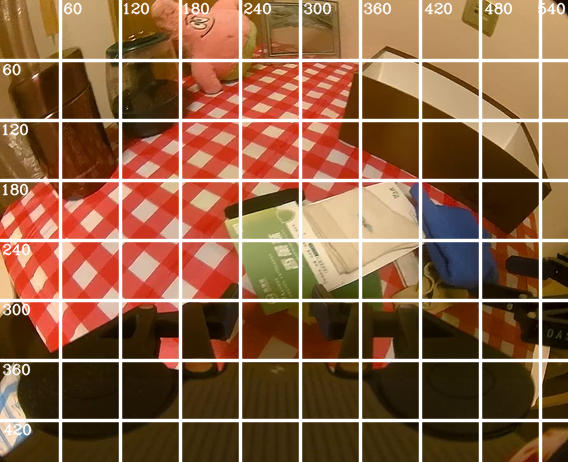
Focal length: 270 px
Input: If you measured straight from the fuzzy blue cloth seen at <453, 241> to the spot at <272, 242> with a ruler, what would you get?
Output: 7.7 in
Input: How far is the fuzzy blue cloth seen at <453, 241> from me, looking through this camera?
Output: The camera is 9.4 in from the fuzzy blue cloth seen at <453, 241>.
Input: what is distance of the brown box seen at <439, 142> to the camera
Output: I'd say 11.7 in.
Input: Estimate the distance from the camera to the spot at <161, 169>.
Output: Close to 13.3 in.
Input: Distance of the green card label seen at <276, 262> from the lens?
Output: Looks like 8.5 in.
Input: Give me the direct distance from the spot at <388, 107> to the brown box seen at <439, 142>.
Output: Roughly 3.4 in in a straight line.
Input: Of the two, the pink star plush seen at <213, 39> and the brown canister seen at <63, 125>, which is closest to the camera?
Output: Closer: the brown canister
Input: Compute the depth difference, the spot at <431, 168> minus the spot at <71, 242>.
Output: Around 3.0 in, I think.
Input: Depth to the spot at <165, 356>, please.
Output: Roughly 7.9 in.
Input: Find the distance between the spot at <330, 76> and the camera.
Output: Maybe 21.2 in.
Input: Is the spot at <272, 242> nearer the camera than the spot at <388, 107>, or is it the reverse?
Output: It looks like the spot at <272, 242> is nearer.
